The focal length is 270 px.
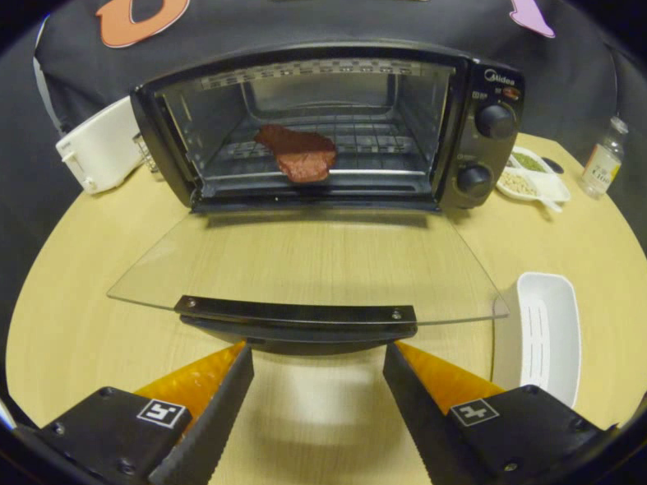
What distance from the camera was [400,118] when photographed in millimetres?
332

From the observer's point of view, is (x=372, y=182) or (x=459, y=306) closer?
(x=459, y=306)

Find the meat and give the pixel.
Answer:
(298, 153)

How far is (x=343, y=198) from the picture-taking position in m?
0.259

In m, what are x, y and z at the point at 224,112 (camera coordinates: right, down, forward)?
(-0.128, -0.195, 0.288)

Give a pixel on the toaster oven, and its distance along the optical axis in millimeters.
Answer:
(329,126), 341 millimeters

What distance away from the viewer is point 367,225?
0.268 m

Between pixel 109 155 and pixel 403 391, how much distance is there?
0.550m

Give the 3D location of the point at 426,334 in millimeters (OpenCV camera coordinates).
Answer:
(80, 82, 184)

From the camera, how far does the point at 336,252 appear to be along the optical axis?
0.247 metres

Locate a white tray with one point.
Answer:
[547,331]

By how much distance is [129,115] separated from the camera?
348 millimetres

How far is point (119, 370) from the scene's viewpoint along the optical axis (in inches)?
6.41

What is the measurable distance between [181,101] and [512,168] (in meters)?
0.440

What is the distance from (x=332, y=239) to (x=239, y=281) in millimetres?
100

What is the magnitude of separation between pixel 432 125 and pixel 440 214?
11.3 cm

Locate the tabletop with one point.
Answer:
[58,307]

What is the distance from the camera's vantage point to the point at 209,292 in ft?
0.736

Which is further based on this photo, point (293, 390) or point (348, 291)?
point (348, 291)

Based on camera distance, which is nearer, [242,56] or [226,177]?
[242,56]

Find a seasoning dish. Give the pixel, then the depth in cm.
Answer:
[531, 175], 29.0 cm

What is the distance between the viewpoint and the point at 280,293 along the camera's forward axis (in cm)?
22.0
